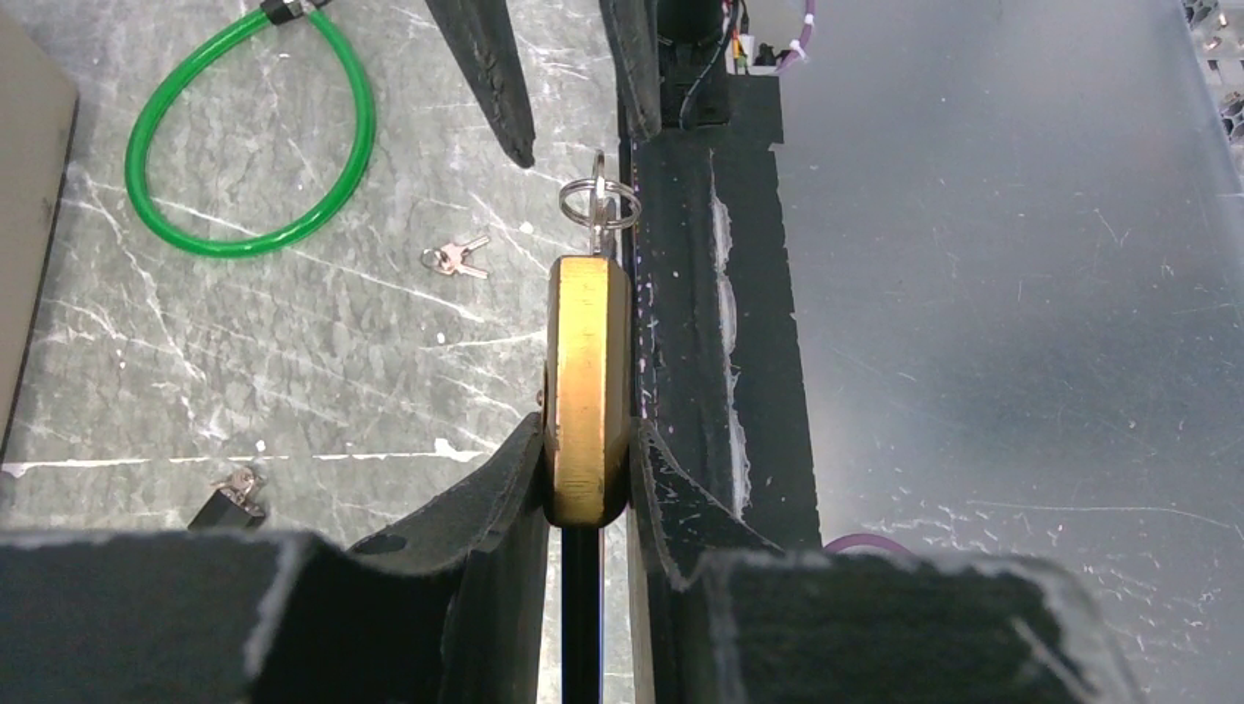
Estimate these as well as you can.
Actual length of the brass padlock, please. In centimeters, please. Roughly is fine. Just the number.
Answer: 4
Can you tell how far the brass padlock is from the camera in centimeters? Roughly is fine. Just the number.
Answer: 10
